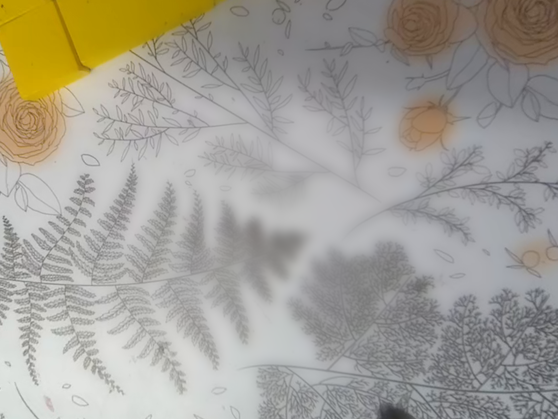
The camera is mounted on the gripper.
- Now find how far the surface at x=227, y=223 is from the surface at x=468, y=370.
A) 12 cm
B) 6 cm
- A) 12 cm
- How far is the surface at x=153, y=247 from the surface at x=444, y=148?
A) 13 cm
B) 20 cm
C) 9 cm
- A) 13 cm
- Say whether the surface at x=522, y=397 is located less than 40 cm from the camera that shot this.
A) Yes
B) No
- A) Yes
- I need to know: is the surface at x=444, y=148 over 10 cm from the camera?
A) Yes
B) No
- A) Yes
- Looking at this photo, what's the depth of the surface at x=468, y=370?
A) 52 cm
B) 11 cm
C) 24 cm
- C) 24 cm
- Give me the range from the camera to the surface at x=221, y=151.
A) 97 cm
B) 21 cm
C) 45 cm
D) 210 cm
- B) 21 cm
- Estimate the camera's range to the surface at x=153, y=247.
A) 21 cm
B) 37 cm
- A) 21 cm
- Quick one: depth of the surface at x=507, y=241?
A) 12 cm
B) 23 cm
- B) 23 cm
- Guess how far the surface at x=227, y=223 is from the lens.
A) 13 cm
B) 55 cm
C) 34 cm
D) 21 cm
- D) 21 cm
